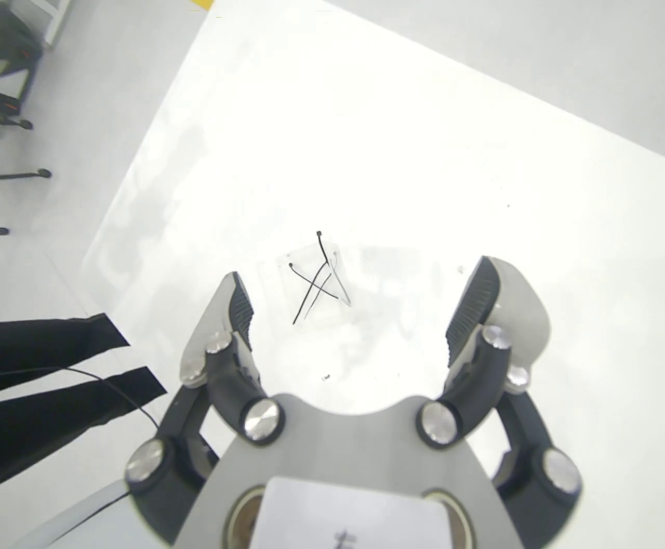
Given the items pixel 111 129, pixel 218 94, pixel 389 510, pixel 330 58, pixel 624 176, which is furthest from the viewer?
pixel 111 129

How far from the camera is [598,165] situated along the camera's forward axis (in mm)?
215

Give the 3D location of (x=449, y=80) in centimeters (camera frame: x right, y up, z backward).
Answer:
(10.7, 19.5, -25.6)

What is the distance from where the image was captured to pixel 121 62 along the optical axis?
4.555 feet

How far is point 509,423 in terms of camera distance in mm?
74

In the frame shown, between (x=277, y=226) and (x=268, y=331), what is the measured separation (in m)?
0.145

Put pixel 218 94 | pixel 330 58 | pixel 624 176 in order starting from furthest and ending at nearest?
pixel 218 94 > pixel 330 58 > pixel 624 176

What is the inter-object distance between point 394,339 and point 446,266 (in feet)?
0.331

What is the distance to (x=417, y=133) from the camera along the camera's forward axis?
26.4cm

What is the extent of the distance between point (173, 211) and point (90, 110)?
193.2cm

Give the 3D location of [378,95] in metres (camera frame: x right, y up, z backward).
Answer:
(0.031, 0.195, -0.279)

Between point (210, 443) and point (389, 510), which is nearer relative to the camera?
point (389, 510)

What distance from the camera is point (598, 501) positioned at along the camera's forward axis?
20.9cm

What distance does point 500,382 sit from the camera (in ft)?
0.219

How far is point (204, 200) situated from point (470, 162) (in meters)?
0.367

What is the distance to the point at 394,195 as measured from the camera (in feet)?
0.884

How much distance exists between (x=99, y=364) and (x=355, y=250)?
2.004 metres

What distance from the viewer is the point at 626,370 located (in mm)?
205

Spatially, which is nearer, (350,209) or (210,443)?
(350,209)

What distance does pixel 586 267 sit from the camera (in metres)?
0.215

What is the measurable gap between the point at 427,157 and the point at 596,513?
380 millimetres

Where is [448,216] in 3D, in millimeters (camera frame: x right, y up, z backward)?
(104, 45, -252)
